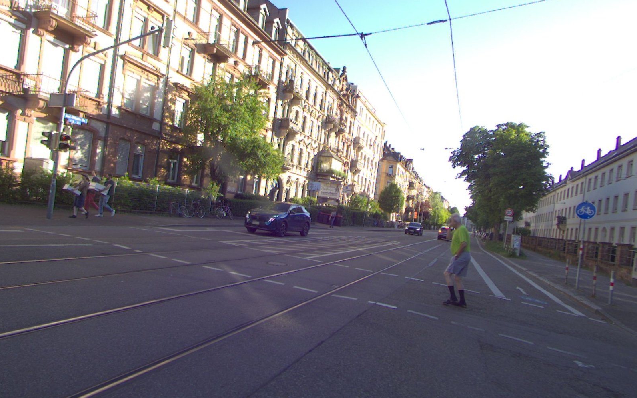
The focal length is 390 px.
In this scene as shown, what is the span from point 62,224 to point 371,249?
13393 mm

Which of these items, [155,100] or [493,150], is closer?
[155,100]

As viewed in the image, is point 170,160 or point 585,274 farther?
point 170,160

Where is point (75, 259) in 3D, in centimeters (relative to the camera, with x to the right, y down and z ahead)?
(-475, 114, 762)

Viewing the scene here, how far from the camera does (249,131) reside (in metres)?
26.4

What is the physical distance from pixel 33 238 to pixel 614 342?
41.7 feet

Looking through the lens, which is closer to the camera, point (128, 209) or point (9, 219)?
point (9, 219)

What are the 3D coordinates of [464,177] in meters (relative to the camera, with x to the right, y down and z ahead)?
(17.21, -2.46, 46.83)

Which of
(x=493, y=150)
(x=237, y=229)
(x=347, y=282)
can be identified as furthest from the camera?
(x=493, y=150)

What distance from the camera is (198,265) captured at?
8762 mm

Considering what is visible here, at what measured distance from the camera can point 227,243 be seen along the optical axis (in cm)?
1391

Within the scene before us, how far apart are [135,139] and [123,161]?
1.47m

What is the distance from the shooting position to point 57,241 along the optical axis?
31.2ft

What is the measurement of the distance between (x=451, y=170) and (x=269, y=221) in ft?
101

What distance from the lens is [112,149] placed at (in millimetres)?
22379

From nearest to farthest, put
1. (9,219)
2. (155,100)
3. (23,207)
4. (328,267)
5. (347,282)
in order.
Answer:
(347,282) < (328,267) < (9,219) < (23,207) < (155,100)

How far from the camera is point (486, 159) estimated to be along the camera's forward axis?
4215 cm

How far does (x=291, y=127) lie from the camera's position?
40.5 meters

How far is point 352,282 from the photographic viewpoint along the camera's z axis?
9263mm

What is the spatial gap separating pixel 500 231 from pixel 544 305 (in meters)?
32.2

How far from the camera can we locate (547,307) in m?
9.93

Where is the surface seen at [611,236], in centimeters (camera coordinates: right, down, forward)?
(2901, 357, 3942)

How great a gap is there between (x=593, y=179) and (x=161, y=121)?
48.8 metres
